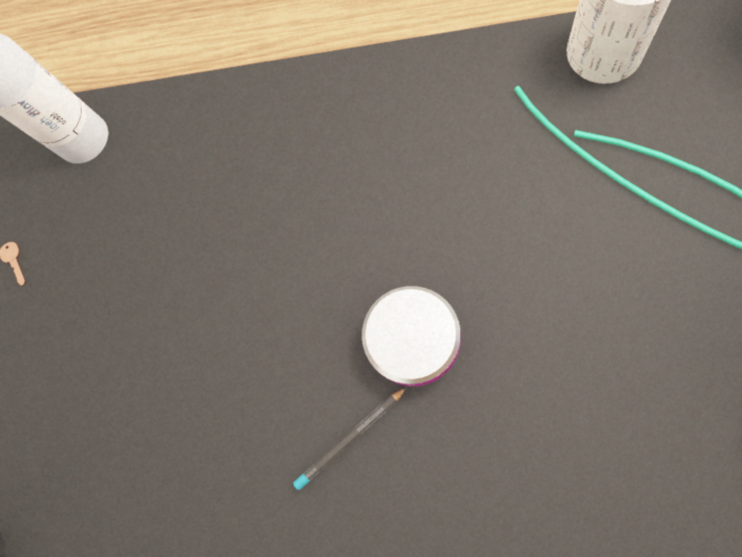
[INFO] lens-to-can at (411,336) distance: 515 millimetres
[INFO] estimated 3D distance, the key at (12,259) to the can at (411,336): 430 millimetres
[INFO] the spot at (258,530)/the key at (12,259) closer to camera: the spot at (258,530)
[INFO] straight-line distance the spot at (501,177) to the pencil at (348,440): 283 millimetres
[INFO] the spot at (355,431) z distance from camera: 529 millimetres
[INFO] the spot at (538,9) or the spot at (664,207) farther away: the spot at (538,9)
[INFO] the spot at (713,77) depth from viewpoint: 569 millimetres
